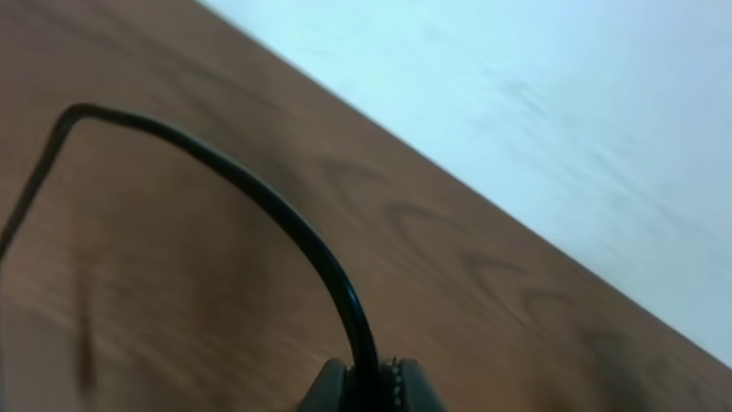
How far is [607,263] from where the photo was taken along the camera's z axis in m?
0.623

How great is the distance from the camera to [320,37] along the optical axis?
49.5 cm

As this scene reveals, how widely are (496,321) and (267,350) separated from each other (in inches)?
10.59

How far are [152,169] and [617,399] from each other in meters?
0.594

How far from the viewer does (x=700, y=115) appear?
17.14 inches

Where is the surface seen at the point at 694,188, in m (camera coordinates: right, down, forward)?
(0.358, -0.019, 0.495)

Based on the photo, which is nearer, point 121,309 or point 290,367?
point 121,309

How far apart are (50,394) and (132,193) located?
15.9 cm

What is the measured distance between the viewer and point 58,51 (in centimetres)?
40.7

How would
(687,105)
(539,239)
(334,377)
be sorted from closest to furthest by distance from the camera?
(334,377) < (687,105) < (539,239)

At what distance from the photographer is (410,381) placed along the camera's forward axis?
8.0 cm

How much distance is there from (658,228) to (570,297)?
0.449 ft

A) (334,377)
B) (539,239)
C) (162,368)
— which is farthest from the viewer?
(539,239)

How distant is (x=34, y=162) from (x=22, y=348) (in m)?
0.142

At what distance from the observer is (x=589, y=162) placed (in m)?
0.511

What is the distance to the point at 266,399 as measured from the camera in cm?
36.7

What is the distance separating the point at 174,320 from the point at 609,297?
57.1 cm

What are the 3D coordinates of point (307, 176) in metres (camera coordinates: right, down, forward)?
(-0.060, -0.030, 0.479)

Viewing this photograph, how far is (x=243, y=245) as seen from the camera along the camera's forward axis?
1.357 feet

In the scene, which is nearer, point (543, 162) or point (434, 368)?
point (434, 368)

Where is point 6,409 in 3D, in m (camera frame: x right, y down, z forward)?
(-0.229, 0.130, 0.289)

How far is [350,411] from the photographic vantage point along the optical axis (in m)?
0.074

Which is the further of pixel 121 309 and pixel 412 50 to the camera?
pixel 412 50
